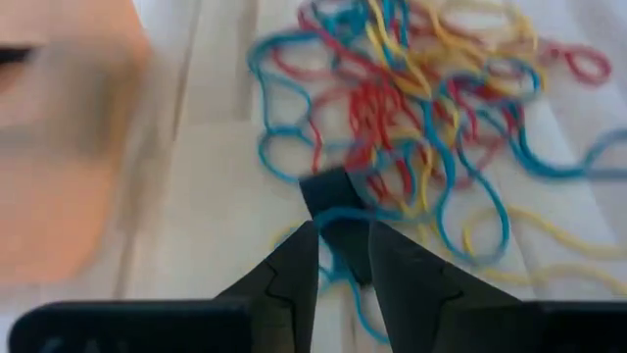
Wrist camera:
camera range to pixel [549, 90]: 19.1 centimeters
pixel [112, 134] depth from viewpoint: 18.3 centimeters
estimated 3D distance, pixel [131, 273] to pixel [112, 134]: 8.5 centimeters
measured depth of pixel [586, 87]: 19.1 centimeters
straight-line distance pixel [486, 277] to pixel [179, 108]: 18.9 centimeters
